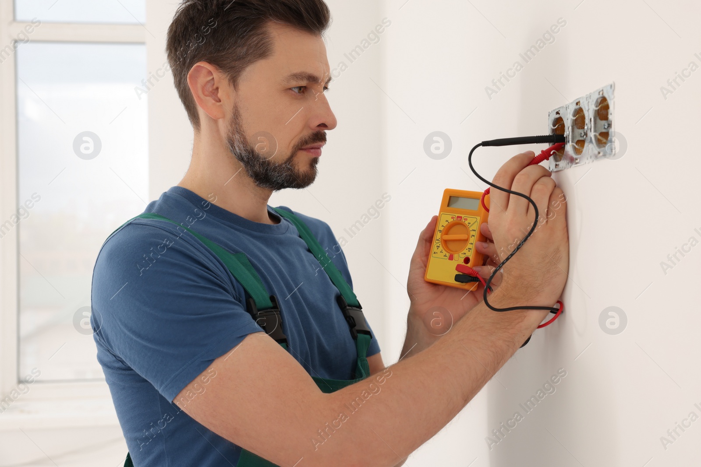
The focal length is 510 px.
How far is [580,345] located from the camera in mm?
607

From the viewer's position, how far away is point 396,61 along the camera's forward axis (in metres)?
1.79

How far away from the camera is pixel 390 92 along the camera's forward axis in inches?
75.4

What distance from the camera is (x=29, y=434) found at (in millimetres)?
2156

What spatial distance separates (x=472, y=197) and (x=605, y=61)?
0.31m

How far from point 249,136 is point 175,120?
1.30 m

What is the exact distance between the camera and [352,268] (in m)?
2.15

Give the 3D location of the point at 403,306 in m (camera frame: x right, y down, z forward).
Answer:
(0.17, 0.24, 1.66)

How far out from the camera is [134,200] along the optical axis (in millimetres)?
2494

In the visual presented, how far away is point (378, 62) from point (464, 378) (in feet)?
5.68

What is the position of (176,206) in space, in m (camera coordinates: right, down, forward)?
(-0.29, -0.04, 0.85)

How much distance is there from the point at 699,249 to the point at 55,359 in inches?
107

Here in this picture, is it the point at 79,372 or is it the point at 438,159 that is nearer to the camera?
the point at 438,159

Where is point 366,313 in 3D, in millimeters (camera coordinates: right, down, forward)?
(67, 336, 2139)

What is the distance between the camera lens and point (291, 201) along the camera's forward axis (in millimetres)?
2092

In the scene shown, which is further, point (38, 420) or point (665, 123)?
point (38, 420)

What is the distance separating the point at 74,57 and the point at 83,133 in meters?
0.38

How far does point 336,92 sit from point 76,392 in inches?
73.1

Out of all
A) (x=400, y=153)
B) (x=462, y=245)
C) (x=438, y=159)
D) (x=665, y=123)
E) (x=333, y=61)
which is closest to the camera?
(x=665, y=123)

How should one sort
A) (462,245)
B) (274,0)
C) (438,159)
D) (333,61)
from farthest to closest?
(333,61), (438,159), (274,0), (462,245)

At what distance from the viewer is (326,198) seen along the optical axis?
211 cm

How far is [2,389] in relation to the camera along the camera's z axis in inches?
93.2

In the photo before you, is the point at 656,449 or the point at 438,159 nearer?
the point at 656,449
